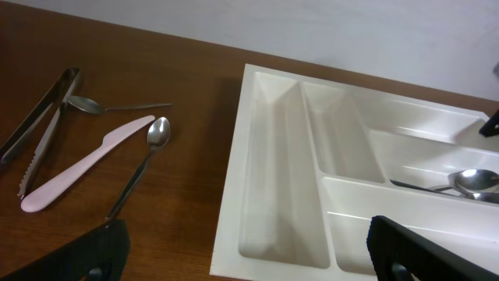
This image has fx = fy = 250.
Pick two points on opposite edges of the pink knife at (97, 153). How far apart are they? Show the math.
Actual span ≈ 16.1 cm
Edges: (24, 210), (146, 116)
Span in pixels = √((146 - 24)² + (210 - 116)²) = 154 px
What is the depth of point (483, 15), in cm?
52.8
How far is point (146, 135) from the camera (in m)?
0.321
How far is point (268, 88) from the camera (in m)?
0.413
